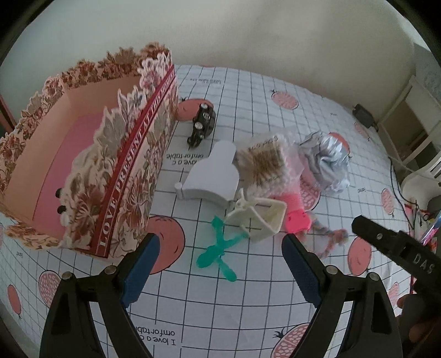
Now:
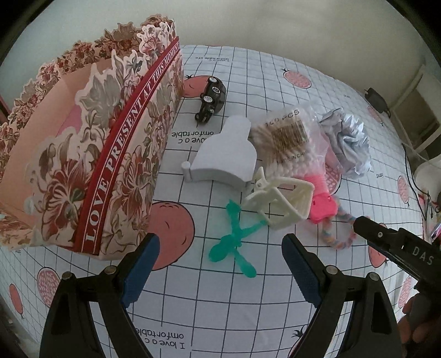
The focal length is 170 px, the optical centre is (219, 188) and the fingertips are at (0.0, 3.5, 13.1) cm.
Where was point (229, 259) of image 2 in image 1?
[214, 266]
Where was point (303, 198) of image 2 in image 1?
[277, 215]
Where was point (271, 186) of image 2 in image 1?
[249, 205]
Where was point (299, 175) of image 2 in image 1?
[276, 195]
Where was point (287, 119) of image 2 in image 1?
[267, 144]
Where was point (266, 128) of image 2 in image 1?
[248, 152]
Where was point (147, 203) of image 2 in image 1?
[145, 217]
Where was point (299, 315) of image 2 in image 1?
[278, 317]
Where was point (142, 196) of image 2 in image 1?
[142, 211]
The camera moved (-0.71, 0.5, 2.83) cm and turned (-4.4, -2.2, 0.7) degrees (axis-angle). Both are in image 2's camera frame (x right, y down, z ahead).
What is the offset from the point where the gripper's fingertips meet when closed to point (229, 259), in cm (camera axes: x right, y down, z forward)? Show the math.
Same point in image 1: (214, 266)
Lens distortion: small
Corrected for the turn = (214, 266) rotated by (4.4, 2.2, -0.7) degrees = (221, 251)
Shift in x = 221 − 229 = -8 px, too small to triangulate
Estimated depth ≈ 14.8 cm
Right of the camera ≈ 0.9 cm
Down from the camera ≈ 6.6 cm
From the fingertips = (right, down, depth) − fingertips = (0.9, 6.6, 14.8) − (0.0, 3.5, 13.1) = (0.9, 3.1, 1.7) cm
Would the fingertips close on that exact spot? no
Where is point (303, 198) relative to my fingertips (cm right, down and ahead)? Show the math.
Same point in image 1: (277, 215)
Lens distortion: too large to triangulate
Estimated depth ≈ 13.0 cm
Right of the camera ≈ 7.0 cm
Down from the camera ≈ 0.9 cm
From the fingertips = (right, down, depth) − fingertips = (7.0, 0.9, 13.0) − (0.0, 3.5, 13.1) = (7.0, -2.6, -0.1) cm
Would the fingertips close on that exact spot? no
